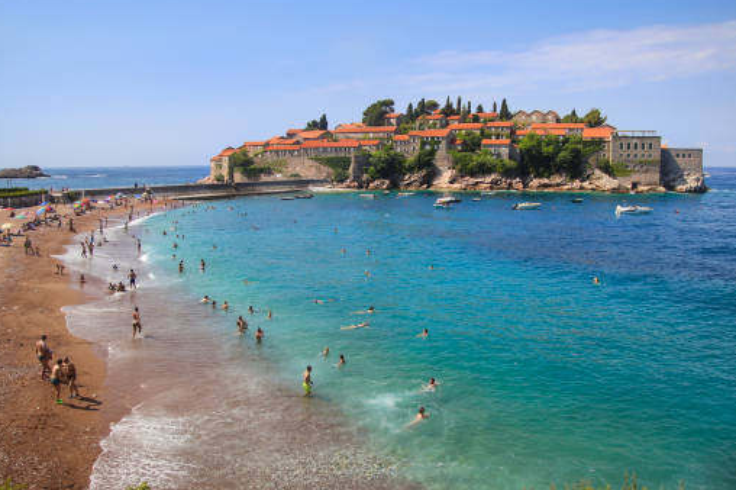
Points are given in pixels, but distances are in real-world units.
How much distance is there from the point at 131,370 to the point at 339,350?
362 inches

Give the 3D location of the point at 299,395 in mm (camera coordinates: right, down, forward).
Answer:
(-2690, 5867, 18117)

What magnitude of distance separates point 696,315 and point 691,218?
5113cm

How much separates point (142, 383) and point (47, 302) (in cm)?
1432

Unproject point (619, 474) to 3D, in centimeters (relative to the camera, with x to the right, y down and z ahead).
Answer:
(741, 678, 1367)

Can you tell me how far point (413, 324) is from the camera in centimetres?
2617

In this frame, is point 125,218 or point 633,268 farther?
point 125,218

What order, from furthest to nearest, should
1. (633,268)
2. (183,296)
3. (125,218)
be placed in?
1. (125,218)
2. (633,268)
3. (183,296)

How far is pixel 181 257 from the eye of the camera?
44.4 metres

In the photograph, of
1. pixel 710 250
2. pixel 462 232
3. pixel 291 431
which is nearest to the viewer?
pixel 291 431

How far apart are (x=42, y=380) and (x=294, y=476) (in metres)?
11.5

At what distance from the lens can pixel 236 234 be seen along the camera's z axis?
191 ft

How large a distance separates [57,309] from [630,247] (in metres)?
50.1

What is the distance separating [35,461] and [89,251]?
1448 inches

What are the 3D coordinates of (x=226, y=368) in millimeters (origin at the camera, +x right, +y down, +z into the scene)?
(-6200, 5447, 20363)

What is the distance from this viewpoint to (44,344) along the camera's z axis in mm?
18443

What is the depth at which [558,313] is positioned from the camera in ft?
91.7

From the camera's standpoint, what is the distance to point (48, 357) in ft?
60.0

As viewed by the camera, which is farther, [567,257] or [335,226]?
[335,226]

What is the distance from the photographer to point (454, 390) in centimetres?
1848

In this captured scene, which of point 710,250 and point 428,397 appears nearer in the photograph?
point 428,397

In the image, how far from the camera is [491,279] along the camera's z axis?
36.1 meters

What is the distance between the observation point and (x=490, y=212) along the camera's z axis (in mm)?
77726
